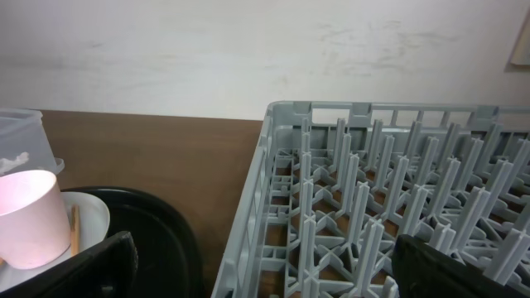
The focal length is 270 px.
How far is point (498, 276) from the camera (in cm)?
22.4
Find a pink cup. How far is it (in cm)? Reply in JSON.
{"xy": [34, 218], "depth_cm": 25.2}
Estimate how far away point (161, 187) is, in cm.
42.1
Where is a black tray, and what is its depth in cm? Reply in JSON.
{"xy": [142, 214], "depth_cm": 35.9}
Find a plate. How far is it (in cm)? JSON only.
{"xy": [94, 214], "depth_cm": 34.5}
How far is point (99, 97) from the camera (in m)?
0.70
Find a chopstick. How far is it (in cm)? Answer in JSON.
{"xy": [74, 235], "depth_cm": 30.6}
